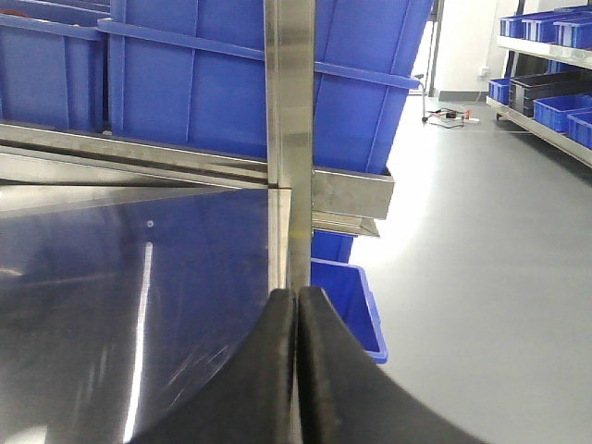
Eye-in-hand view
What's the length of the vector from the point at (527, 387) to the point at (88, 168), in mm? In the real scene, the point at (527, 387) and the point at (88, 168) are separated by 1344 millimetres, point to point.
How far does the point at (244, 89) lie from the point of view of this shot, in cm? The camera sees the point at (244, 89) at a depth of 70 centimetres.
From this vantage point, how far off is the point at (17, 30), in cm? The z-distance from the camera to the point at (17, 30) is 66 centimetres.
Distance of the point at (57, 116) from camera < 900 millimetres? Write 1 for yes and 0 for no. 1
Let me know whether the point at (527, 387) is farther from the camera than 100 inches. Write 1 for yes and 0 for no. 0
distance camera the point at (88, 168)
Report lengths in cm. The point at (88, 168) sits 67 centimetres from the camera.
